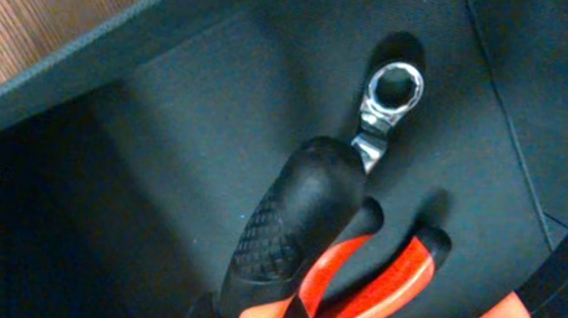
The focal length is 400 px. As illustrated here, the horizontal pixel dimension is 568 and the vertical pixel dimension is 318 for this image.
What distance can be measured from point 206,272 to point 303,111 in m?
0.08

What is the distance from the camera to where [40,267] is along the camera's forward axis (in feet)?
0.46

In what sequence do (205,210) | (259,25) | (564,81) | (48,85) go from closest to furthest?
(48,85) → (564,81) → (259,25) → (205,210)

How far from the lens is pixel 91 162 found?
0.16 metres

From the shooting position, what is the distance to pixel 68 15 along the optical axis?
0.475 feet

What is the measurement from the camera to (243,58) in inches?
5.78

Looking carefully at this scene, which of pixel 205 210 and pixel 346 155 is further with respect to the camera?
pixel 205 210

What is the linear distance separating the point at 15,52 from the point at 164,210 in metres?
0.09

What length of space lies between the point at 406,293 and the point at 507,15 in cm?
10.2

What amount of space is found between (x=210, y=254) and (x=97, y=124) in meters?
0.07

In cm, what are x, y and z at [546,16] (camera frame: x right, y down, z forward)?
(6.5, -3.6, 10.7)

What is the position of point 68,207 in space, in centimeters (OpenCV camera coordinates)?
(-9.1, 2.1, 16.3)

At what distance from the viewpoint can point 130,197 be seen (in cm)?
16.2

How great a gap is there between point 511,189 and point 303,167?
126mm

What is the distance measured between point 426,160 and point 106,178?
12.7 cm

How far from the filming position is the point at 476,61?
0.15 meters

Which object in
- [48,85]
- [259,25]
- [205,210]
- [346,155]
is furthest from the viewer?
[205,210]

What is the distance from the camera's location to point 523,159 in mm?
155

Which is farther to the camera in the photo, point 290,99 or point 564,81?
point 290,99

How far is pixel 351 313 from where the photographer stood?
0.551 ft

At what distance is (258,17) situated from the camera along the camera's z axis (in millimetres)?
143

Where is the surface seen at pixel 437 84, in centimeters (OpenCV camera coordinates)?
(5.4, -2.7, 15.0)

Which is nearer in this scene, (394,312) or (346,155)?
(346,155)
